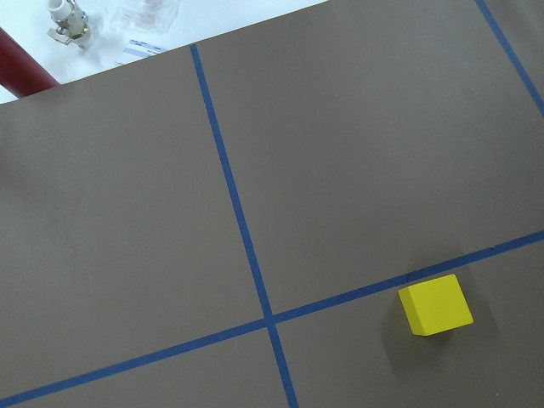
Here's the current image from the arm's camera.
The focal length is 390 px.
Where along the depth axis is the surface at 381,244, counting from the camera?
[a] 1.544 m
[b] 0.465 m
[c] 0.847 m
b
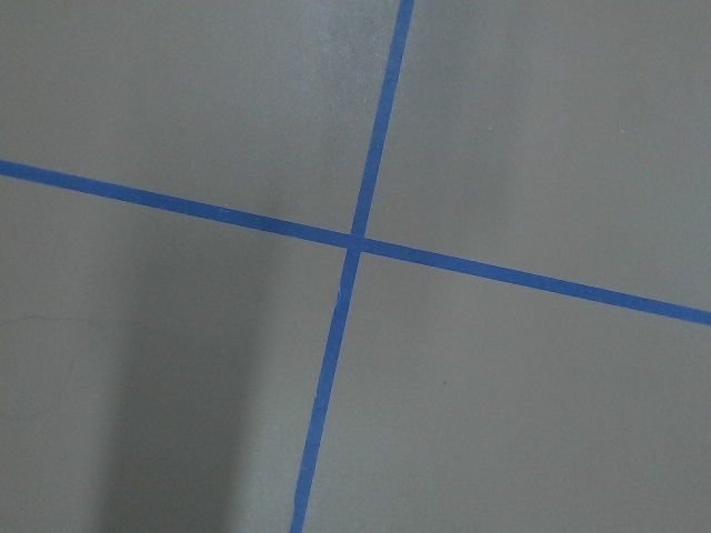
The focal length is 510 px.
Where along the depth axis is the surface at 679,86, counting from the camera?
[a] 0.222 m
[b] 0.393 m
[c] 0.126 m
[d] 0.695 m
b
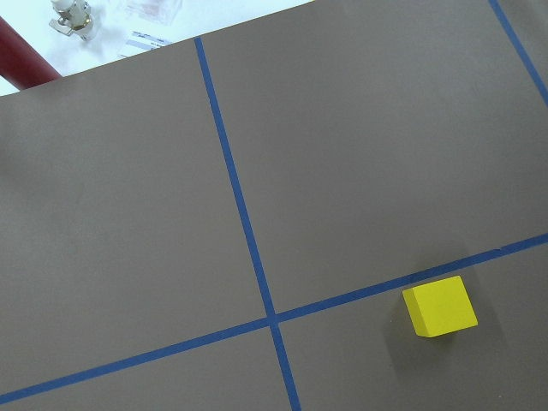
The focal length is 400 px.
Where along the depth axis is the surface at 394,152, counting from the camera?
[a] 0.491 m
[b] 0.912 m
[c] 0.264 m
a
